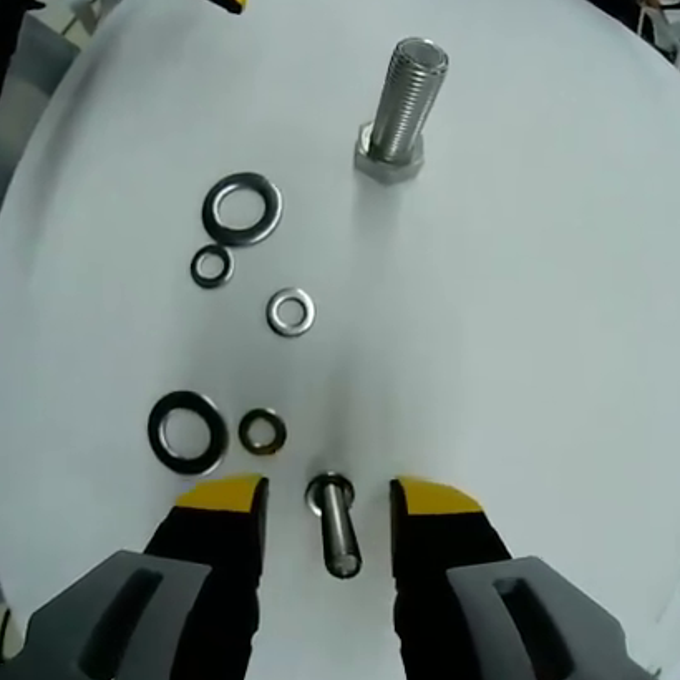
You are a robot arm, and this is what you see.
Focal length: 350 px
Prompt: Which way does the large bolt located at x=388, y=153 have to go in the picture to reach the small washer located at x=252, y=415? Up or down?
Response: Down.

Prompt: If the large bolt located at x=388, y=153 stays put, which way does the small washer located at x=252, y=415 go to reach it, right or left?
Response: Right.

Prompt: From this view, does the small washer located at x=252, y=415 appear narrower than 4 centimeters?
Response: Yes.

